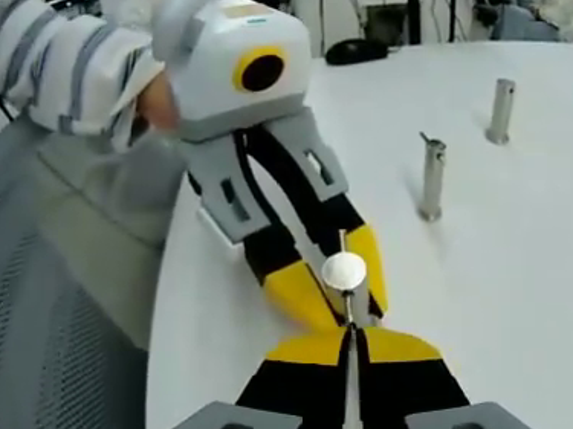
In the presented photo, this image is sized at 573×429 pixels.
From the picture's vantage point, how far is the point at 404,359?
0.085 metres

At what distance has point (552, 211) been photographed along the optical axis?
0.197 meters

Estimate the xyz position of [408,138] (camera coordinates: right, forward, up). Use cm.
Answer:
(12.3, 30.7, 7.7)

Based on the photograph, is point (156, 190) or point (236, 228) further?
point (156, 190)

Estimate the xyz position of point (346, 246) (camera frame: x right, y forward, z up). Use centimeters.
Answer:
(3.1, 16.6, -1.7)

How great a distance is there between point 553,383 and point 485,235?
0.391 feet

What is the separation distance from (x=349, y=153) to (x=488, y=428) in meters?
0.285

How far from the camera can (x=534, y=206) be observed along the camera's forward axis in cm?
20.5

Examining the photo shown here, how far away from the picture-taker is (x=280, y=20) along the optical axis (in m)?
0.134

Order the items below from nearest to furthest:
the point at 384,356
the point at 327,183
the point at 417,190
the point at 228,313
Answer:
1. the point at 384,356
2. the point at 327,183
3. the point at 228,313
4. the point at 417,190

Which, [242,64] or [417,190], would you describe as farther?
[417,190]

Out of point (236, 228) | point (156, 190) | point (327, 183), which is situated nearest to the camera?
point (236, 228)

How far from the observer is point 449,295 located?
17.8 cm

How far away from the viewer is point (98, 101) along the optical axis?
20.4 cm

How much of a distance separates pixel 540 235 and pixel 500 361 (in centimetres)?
10.7

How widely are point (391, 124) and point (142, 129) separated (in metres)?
0.252

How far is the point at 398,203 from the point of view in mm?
245

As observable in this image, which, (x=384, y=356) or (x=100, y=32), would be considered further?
(x=100, y=32)

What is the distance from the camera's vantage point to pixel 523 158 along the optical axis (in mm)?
248

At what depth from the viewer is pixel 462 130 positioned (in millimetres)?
300

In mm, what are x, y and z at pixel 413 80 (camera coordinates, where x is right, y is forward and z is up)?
(178, 412, 193)

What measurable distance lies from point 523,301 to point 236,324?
18.3 cm

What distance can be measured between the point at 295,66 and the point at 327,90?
30.0cm
